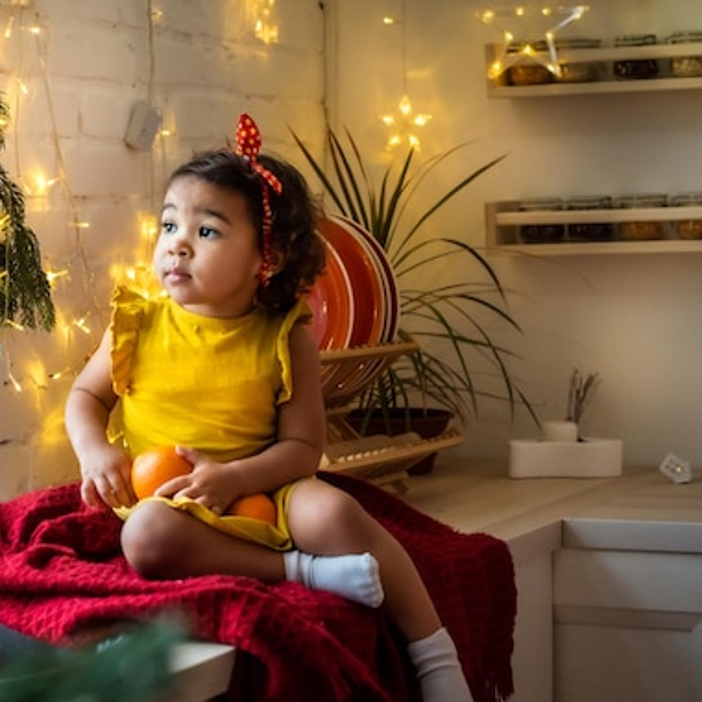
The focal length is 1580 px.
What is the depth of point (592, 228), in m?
2.773
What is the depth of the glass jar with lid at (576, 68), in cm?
276.2
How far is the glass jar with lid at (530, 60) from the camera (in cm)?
280.7
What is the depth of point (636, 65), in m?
2.717
